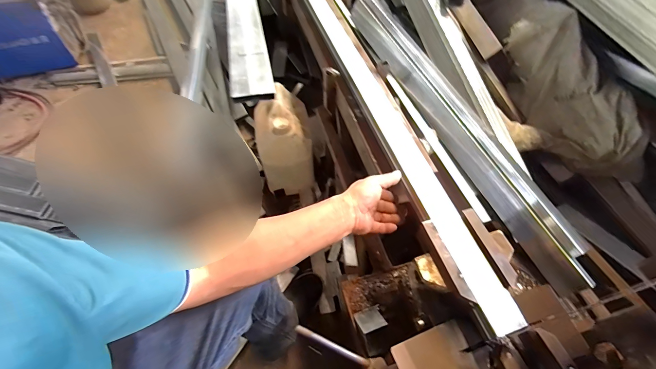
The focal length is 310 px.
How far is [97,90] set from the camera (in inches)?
61.84

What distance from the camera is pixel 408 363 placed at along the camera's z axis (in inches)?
16.48

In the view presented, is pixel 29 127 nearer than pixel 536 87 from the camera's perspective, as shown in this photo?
No

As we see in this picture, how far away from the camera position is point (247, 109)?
1.321m

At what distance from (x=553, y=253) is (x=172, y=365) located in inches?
29.91

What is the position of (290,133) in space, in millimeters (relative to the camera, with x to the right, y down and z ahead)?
(-109, -147, 890)

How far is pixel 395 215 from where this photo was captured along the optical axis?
58.1cm

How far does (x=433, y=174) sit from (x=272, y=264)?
375mm

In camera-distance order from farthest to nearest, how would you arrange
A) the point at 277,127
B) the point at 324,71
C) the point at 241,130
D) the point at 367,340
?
the point at 241,130, the point at 277,127, the point at 324,71, the point at 367,340

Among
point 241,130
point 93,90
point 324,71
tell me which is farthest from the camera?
point 93,90

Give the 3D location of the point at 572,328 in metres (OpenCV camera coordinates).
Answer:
(0.347, 0.205, 0.438)

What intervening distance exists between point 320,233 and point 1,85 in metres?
1.996

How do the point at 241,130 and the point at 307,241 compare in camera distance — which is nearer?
the point at 307,241

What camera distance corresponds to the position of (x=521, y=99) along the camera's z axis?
2.852 feet

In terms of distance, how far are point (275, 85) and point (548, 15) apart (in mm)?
781

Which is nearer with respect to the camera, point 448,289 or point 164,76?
point 448,289

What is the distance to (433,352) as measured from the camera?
43.3 cm

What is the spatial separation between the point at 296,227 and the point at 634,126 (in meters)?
0.783

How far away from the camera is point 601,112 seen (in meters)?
0.718

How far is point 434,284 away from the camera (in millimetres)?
456

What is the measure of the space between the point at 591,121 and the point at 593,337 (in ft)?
1.870

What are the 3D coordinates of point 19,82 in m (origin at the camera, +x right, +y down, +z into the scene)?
(-1.520, -0.502, 1.517)

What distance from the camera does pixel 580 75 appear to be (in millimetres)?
768
